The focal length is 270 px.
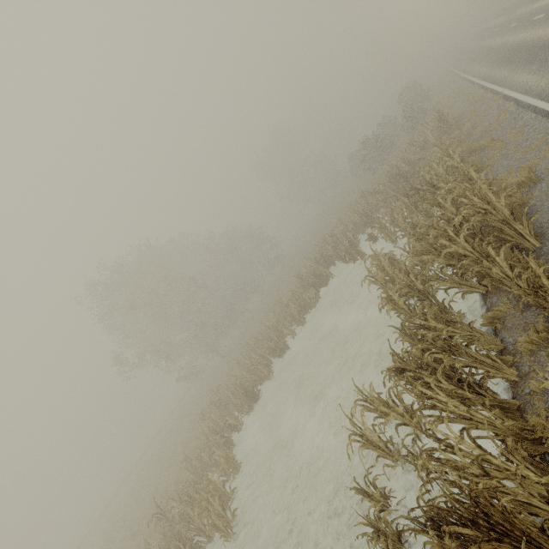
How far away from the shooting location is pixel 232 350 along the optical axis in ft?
109

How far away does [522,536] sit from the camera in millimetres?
2615

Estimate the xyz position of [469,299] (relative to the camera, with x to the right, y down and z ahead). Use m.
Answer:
(5.35, 0.69, 7.53)

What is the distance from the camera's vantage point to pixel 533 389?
13.8 feet

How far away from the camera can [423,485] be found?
386 centimetres

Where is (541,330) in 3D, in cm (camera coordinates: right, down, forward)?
(445, 93, 457)

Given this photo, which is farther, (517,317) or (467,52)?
(467,52)

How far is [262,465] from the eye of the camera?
11328 millimetres

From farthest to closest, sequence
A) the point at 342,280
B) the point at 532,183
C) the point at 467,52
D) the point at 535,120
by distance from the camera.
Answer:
1. the point at 467,52
2. the point at 342,280
3. the point at 535,120
4. the point at 532,183

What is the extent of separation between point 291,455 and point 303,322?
787 cm

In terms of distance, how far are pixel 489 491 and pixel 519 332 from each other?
113 inches

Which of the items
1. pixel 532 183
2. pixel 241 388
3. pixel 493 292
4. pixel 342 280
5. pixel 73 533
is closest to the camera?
pixel 493 292

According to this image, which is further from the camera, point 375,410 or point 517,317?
point 375,410

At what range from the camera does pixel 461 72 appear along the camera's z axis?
86.0 ft

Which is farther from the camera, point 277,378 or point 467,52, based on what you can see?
point 467,52

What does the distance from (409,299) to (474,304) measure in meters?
2.31

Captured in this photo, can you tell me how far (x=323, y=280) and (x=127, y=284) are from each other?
2028cm
